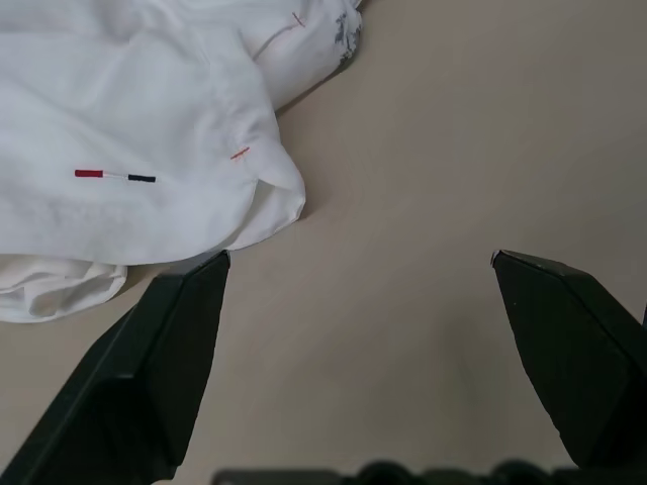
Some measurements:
Operator: Quick one: depth of the spot at pixel <573, 275>? (Unit: cm) Round it.
Robot: 8 cm
Operator: Depth estimate for the spot at pixel <111, 146>, please. (Unit: cm) Round it.
Robot: 19 cm
Operator: what is distance between the spot at pixel <238, 131> and the spot at pixel <94, 298>
(Unit: cm) Round it.
Robot: 11 cm
Operator: Is it the spot at pixel <569, 319> or the spot at pixel <238, 131> that's closer to the camera?
Robot: the spot at pixel <569, 319>
Operator: Please report the distance between the lens and the spot at pixel <242, 160>. (Unit: cm) Round it.
Robot: 19 cm
Operator: I'd like to know the distance between the spot at pixel <573, 275> and the spot at pixel <74, 91>. (Unit: cm) Round it.
Robot: 22 cm
Operator: So how far away from us is the spot at pixel <94, 298> in this picture? (Unit: cm) Round it.
Robot: 19 cm
